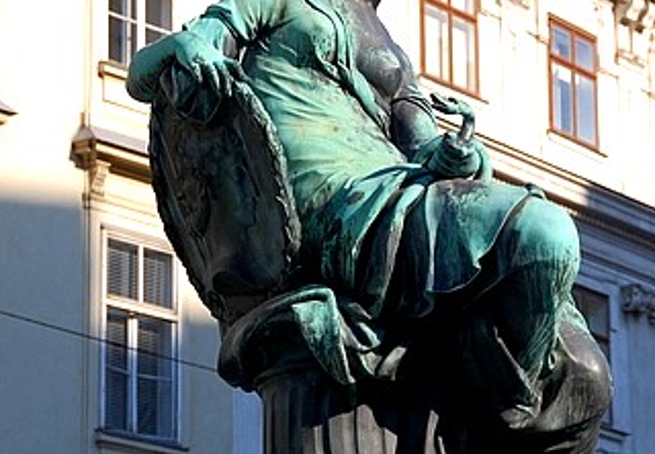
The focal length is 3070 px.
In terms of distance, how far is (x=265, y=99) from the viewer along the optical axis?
7.88 meters

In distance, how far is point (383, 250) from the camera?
295 inches

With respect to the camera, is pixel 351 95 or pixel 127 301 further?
pixel 127 301

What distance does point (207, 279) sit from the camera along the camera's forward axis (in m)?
7.86

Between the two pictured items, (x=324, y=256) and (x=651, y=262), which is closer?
(x=324, y=256)

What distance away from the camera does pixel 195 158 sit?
7.71m

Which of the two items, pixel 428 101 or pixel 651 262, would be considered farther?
pixel 651 262

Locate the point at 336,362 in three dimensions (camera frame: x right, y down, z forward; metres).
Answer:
(0.02, 0.33, 7.50)

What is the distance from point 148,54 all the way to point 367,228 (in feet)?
2.34

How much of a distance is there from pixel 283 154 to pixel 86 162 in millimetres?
18995

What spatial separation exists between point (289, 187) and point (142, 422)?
63.1 feet

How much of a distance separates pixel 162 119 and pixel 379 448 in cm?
100

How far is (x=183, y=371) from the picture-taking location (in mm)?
26907

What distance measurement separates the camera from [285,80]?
7927mm

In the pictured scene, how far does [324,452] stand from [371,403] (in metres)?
0.18

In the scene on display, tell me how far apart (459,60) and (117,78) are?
5520 mm

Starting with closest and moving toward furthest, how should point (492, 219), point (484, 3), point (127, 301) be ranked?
point (492, 219) < point (127, 301) < point (484, 3)

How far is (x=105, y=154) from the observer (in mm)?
26537

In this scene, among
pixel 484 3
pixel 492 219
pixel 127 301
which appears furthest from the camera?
pixel 484 3

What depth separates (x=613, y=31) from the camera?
114 ft

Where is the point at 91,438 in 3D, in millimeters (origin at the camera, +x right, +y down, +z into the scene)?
(-1993, 1786, 25900)

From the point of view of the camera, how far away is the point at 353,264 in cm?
753

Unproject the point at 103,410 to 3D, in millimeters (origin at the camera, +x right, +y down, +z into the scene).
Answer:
(-1906, 1558, 26133)
